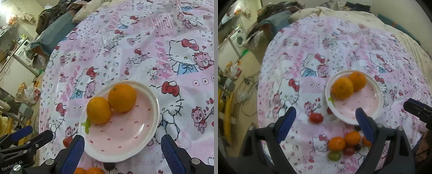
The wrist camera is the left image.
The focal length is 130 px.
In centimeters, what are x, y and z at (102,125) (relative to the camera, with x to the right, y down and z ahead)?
(-1.3, 9.3, 29.7)

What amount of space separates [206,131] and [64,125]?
363 mm

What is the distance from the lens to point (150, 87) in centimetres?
27.8

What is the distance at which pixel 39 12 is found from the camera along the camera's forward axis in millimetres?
2539

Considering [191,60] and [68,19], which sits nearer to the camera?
[191,60]

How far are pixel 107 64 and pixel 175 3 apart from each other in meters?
0.385

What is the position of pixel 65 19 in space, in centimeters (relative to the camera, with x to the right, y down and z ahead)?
(-28.3, -44.6, 71.0)

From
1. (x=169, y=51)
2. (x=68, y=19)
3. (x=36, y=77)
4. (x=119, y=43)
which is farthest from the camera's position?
(x=36, y=77)

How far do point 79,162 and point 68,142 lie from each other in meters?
0.059

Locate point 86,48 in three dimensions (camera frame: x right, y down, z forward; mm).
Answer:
(-94, -171, 535)

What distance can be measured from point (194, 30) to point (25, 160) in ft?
1.588

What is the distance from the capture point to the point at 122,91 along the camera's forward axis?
0.867 ft

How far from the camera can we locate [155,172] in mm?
165

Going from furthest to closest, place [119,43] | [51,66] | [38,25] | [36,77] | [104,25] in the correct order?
[36,77]
[38,25]
[104,25]
[51,66]
[119,43]

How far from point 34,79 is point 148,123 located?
2782 mm

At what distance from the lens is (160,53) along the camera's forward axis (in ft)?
1.060

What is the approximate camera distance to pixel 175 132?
18.8cm

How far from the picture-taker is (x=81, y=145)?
0.347 feet

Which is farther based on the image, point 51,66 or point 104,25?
point 104,25

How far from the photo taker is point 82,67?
48.0 centimetres

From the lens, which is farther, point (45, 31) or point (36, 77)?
point (36, 77)

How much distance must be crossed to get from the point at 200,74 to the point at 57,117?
0.407 metres

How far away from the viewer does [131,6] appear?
0.579 metres
